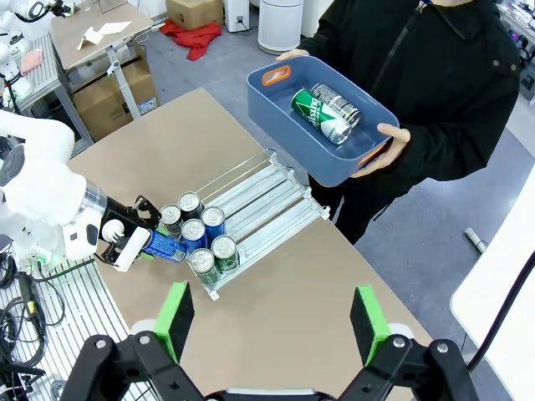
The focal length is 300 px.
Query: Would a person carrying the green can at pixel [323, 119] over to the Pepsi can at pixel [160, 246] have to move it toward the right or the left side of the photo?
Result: Left
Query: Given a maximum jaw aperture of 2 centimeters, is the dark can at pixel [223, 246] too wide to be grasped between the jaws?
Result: Yes
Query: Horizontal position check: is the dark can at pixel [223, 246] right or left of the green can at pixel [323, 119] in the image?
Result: Left
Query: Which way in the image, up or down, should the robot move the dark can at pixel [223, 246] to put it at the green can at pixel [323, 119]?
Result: Up
